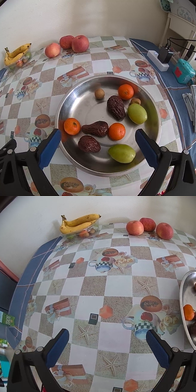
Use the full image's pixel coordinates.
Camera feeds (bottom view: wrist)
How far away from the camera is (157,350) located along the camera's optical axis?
66 mm

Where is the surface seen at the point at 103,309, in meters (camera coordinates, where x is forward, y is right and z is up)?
(0.211, 0.013, -0.036)

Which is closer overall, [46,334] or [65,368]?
[65,368]

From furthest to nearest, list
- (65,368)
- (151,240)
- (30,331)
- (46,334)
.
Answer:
(151,240)
(30,331)
(46,334)
(65,368)

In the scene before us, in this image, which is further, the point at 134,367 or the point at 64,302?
the point at 64,302

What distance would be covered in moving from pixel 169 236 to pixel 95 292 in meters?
0.369

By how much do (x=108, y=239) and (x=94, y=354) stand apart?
0.387m

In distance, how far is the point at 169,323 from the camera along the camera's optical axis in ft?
0.497

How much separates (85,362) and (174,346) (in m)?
0.203

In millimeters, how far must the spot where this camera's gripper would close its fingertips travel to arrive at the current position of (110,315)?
75

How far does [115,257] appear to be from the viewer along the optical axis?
27.4 centimetres

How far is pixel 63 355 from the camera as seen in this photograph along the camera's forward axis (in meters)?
0.184

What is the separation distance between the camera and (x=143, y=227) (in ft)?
0.904

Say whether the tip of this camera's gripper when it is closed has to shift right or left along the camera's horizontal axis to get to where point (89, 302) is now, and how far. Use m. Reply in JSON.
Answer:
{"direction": "left", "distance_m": 0.034}

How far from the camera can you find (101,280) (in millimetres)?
250

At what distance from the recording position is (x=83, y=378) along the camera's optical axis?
144 millimetres

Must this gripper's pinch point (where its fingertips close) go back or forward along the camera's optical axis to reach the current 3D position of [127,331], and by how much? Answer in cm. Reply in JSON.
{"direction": "forward", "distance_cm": 4.8}

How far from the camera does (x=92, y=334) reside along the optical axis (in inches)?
7.54

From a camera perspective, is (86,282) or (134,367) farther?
(86,282)

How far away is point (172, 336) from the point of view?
0.449ft

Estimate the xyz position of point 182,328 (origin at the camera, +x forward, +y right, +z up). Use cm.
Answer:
(13.4, 19.3, -7.5)

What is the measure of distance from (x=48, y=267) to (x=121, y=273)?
313 millimetres

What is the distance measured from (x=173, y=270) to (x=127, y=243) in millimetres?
181

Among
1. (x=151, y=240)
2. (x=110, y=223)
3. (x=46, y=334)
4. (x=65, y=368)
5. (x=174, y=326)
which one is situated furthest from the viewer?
(x=110, y=223)

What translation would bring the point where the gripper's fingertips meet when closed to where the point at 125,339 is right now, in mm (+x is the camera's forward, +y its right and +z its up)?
(41, 44, -47)

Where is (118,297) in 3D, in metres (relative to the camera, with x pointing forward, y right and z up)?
(0.215, 0.047, -0.008)

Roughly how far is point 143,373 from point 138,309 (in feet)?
0.476
